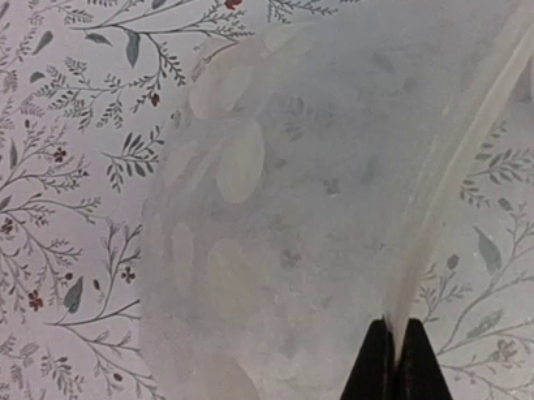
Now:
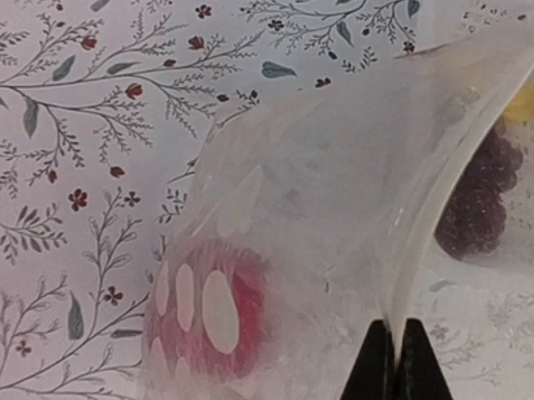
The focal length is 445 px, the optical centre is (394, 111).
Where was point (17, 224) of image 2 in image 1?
[123, 152]
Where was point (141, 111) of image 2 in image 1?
[241, 19]
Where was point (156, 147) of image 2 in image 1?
[259, 52]
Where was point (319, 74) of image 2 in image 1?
out of view
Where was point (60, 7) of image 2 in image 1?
out of view
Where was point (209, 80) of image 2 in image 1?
out of view
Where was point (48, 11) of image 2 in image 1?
out of view
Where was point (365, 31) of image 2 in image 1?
out of view
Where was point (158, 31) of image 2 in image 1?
out of view
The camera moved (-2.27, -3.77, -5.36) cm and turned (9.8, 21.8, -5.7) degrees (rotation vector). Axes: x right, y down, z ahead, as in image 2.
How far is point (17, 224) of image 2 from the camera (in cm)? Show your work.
Same point in image 1: (123, 152)
Lens distortion: too large to triangulate
Estimated depth ≈ 24.6 cm
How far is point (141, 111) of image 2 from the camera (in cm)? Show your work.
Same point in image 1: (241, 19)
Lens distortion: too large to triangulate
Estimated depth ≈ 32.9 cm
